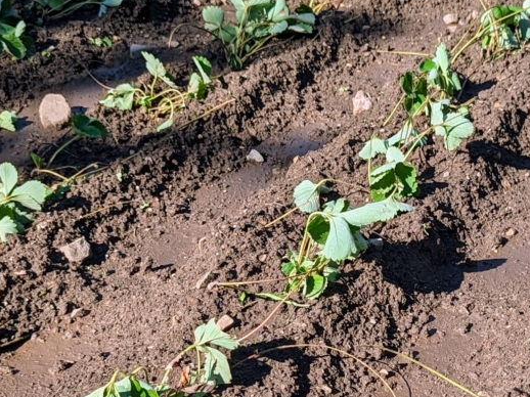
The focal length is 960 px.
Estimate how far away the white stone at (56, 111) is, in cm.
430.9
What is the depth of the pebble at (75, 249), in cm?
362.9
